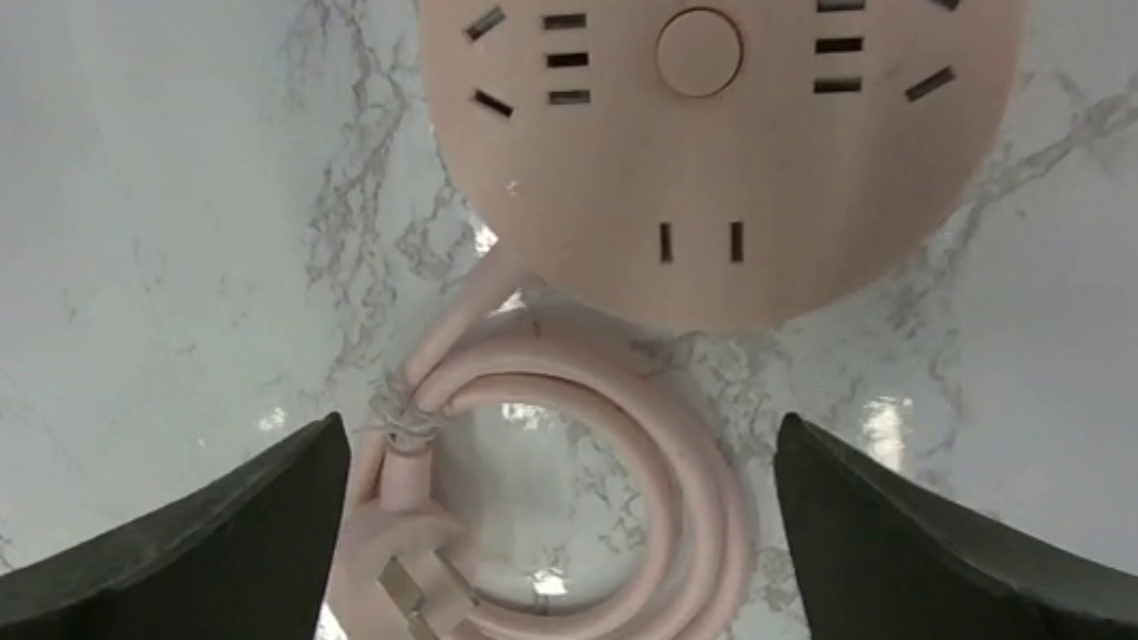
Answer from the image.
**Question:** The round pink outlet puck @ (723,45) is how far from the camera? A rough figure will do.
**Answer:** 5 in

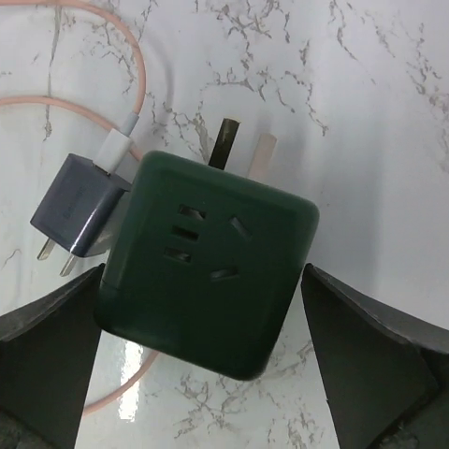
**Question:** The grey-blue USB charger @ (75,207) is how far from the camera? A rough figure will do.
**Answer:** 6 in

